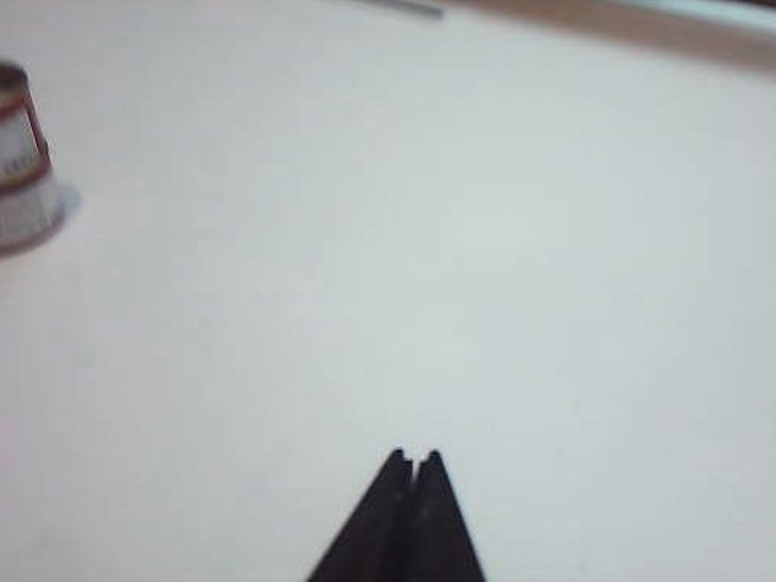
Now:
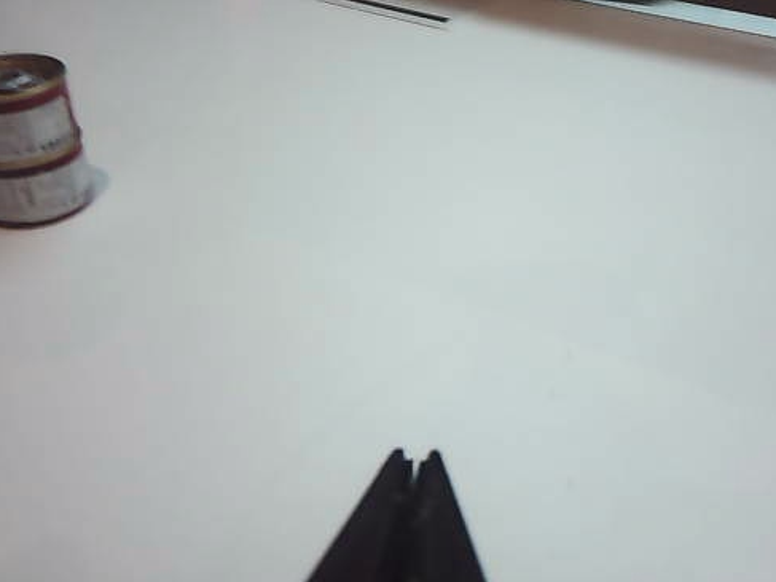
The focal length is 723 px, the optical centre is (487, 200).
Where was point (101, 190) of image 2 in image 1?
[72, 210]
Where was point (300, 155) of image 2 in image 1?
[287, 167]
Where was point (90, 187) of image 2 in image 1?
[59, 208]
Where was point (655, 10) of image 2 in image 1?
[661, 4]
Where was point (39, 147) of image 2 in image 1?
[1, 168]
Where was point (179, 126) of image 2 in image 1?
[158, 135]
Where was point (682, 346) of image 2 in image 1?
[700, 389]
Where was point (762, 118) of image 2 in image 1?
[775, 124]
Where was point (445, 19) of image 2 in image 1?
[441, 12]
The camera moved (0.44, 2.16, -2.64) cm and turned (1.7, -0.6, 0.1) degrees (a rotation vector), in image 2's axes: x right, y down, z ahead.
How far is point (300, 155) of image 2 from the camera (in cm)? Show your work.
Match in image 1: (287, 167)
Lens distortion: small
Without the rotation = (287, 167) rotated by (-1.7, 0.6, -0.1) degrees = (295, 189)
Shift in y = 189 - 155 = 34 px
Pixels from centre = 189 - 200 = -11 px
Depth = (focal length * move down - pixels from centre * move ahead) / shift = (723 * 2.16 - (-11) * (-2.64)) / 34 = (1561.68 - 29.04) / 34 = 1532.64 / 34 = 45.1 cm
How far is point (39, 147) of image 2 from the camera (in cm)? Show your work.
Match in image 1: (1, 168)
Lens distortion: small
Without the rotation = (1, 168) rotated by (-1.7, 0.6, -0.1) degrees = (12, 190)
Shift in y = 190 - 147 = 43 px
Pixels from centre = 190 - 200 = -10 px
Depth = (focal length * move down - pixels from centre * move ahead) / shift = (723 * 2.16 - (-10) * (-2.64)) / 43 = (1561.68 - 26.4) / 43 = 1535.28 / 43 = 35.7 cm
